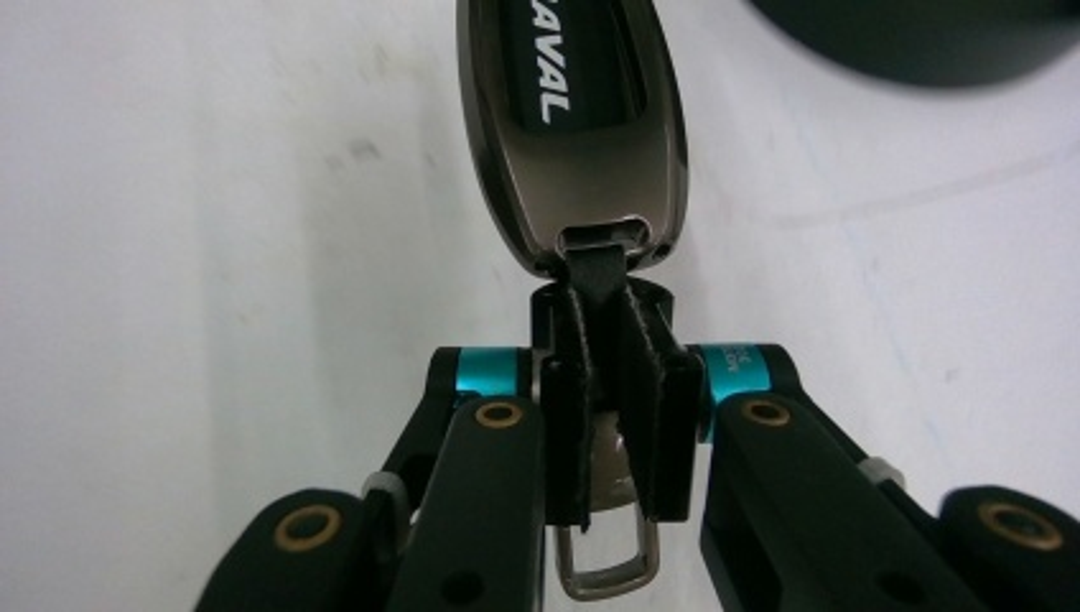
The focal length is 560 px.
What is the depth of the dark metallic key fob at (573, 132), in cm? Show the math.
Real size: about 3.5 cm
Endpoints: (470, 140), (681, 125)
Size in pixels = sqrt((681 - 470)^2 + (140 - 125)^2) = 212 px
Distance from the camera = focal length * real size / size in pixels = 560 * 3.5 / 212 = 9.2 cm
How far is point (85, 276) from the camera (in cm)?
15.6
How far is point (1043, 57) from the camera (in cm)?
17.3
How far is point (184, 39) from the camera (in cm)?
17.8
